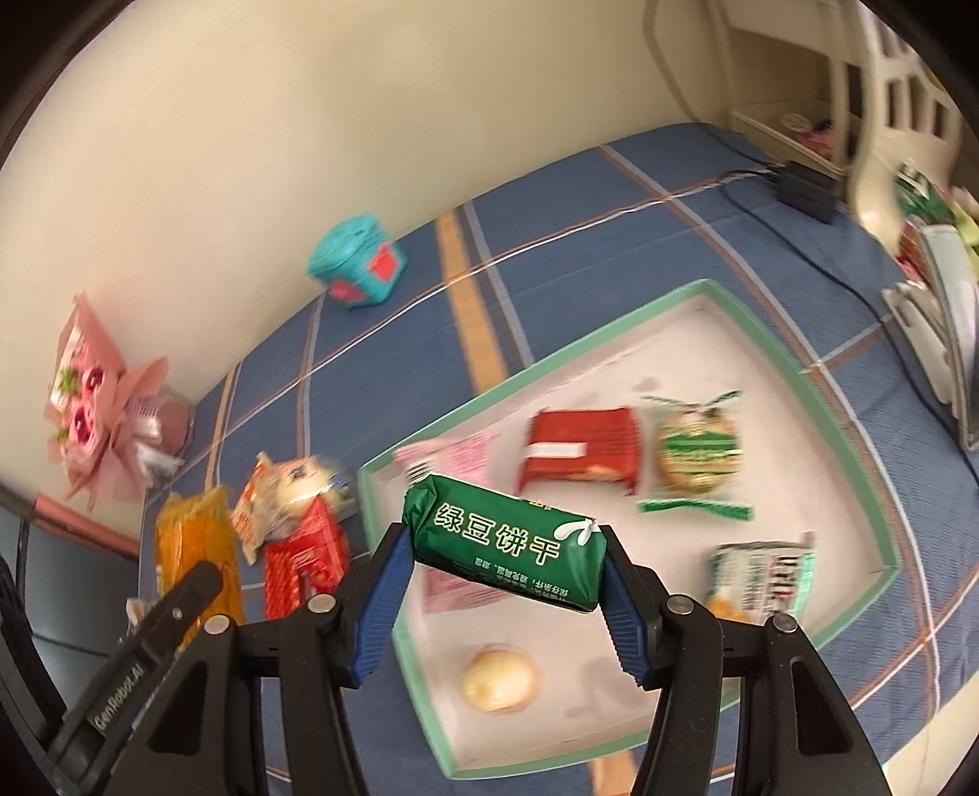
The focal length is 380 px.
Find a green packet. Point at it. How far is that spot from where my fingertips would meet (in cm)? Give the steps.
Where the fingertips would meet: at (498, 534), depth ≈ 12.9 cm
Green packet: at (535, 551), depth ≈ 10.0 cm
Forward = object depth - fingertip depth = 10.0 - 12.9 = -2.9 cm
Right of the fingertips ≈ 1.0 cm
Down from the fingertips ≈ -0.3 cm
Straight-line distance = √(forward² + right² + down²) = √((-2.9)² + 1.0² + (-0.3)²) = 3.1 cm
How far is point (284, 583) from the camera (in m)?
0.28
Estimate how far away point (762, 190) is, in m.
0.26
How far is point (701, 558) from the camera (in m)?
0.18
